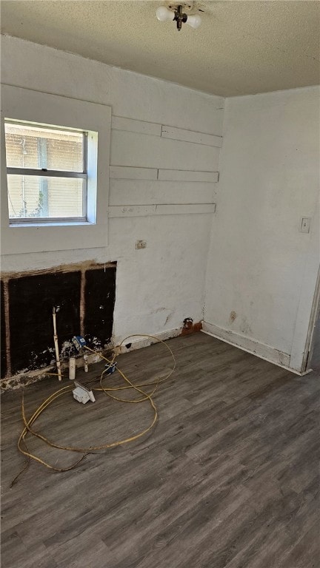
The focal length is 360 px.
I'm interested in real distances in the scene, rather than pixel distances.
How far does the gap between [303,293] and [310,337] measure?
0.41 metres

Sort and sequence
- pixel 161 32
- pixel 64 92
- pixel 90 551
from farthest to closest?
pixel 64 92
pixel 161 32
pixel 90 551

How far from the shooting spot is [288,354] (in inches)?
138

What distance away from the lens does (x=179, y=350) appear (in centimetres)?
375

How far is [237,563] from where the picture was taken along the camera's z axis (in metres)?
1.69

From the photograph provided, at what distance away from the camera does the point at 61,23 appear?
6.68ft

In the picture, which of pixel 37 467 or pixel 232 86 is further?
pixel 232 86

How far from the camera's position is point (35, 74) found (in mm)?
2457

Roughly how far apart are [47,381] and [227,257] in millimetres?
2193

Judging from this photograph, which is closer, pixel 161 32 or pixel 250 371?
pixel 161 32

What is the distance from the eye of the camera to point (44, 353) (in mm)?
3018

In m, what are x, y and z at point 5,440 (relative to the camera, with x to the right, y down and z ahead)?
(-1.00, 1.01, 2.35)

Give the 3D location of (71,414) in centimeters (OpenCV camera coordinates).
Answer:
(-65, 95, 265)

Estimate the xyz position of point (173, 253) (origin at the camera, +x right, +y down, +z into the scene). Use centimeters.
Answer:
(14, -32, 375)

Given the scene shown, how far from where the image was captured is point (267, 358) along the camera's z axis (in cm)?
367

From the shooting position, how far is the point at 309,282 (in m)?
3.27

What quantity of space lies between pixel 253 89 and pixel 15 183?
2.21 metres

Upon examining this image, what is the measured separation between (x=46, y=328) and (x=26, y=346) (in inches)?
8.1

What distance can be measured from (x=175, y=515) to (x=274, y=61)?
9.32 ft

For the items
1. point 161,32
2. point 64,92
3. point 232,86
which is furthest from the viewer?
point 232,86

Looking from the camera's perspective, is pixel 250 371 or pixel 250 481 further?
pixel 250 371

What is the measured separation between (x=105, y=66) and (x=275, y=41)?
1315 mm

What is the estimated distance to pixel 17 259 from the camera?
106 inches
